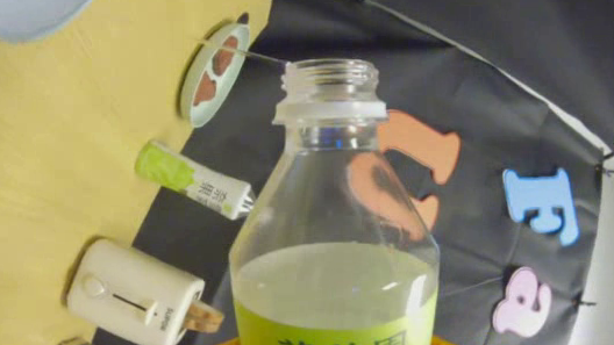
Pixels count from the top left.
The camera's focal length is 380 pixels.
The photo places point 551,321 at a depth of 88.4 centimetres.
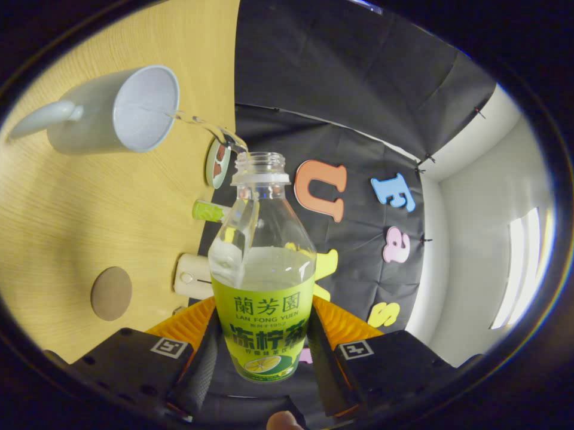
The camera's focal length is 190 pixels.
The photo places the bottle near 262,269 at a depth of 8.6 centimetres.
